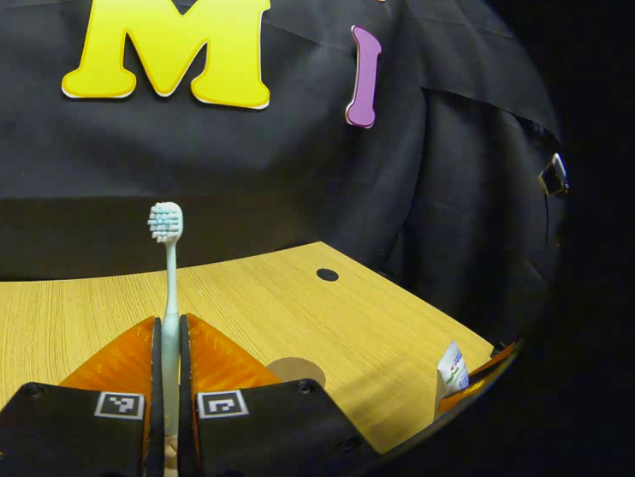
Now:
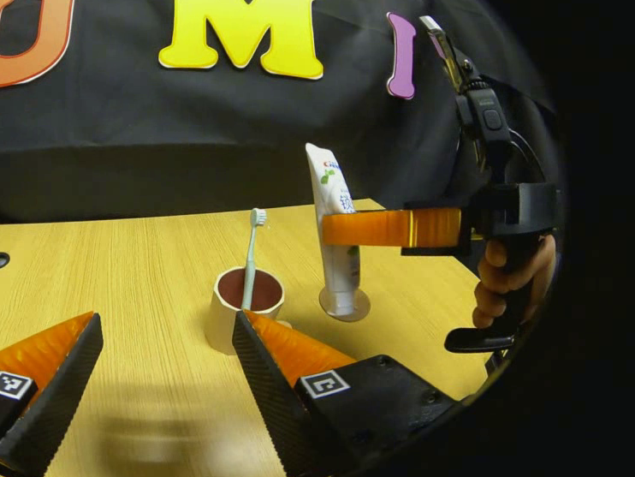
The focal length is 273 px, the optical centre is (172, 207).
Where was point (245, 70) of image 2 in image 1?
[170, 99]
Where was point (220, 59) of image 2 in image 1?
[139, 85]
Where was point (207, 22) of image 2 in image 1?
[127, 38]
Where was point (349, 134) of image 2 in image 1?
[298, 174]
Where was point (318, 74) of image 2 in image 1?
[263, 102]
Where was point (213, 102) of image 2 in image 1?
[127, 141]
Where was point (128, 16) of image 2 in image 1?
[36, 33]
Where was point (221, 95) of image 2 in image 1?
[138, 132]
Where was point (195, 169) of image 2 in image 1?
[104, 225]
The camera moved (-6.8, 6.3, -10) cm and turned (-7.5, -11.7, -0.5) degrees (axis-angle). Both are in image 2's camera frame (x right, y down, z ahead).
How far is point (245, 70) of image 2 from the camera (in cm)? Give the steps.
In image 1: (170, 99)
Lens distortion: too large to triangulate
Depth by eye ≈ 48.5 cm
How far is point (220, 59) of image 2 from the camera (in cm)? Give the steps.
In image 1: (139, 85)
Lens distortion: too large to triangulate
Depth by eye ≈ 47.1 cm
